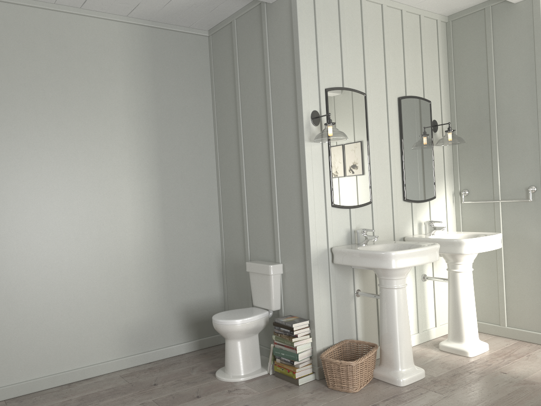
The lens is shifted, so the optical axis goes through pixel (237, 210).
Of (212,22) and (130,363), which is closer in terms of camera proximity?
(130,363)

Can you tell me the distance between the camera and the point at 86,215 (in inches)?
139

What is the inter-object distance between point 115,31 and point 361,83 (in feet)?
6.40

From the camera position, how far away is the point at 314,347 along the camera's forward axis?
322 cm

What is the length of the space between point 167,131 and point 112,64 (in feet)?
2.20

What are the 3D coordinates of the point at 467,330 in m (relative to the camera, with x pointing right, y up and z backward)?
(1.74, -0.91, -3.54)

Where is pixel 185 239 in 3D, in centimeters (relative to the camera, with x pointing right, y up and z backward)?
(-45, -25, -398)

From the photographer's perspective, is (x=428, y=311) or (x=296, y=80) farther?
(x=428, y=311)

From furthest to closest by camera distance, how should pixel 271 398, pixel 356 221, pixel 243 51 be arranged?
pixel 243 51
pixel 356 221
pixel 271 398

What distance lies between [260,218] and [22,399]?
6.92ft

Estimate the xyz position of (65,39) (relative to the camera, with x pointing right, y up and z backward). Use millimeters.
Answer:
(-1274, 1266, -3462)

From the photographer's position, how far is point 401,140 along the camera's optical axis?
3.75 meters

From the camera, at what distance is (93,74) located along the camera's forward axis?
3.57 meters

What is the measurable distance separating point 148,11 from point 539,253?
3582 mm

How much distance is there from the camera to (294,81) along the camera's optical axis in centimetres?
325

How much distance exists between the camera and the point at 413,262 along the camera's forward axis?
2.94m

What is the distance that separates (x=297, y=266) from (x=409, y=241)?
100 centimetres

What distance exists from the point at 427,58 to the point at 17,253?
11.8 feet

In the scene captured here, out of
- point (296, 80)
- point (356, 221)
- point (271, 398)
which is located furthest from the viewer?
point (356, 221)

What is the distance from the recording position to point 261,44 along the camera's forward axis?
3530 millimetres

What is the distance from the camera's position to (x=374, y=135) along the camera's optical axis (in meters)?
3.59

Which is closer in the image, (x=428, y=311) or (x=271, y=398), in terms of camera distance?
(x=271, y=398)

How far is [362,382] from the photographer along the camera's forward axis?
302 centimetres
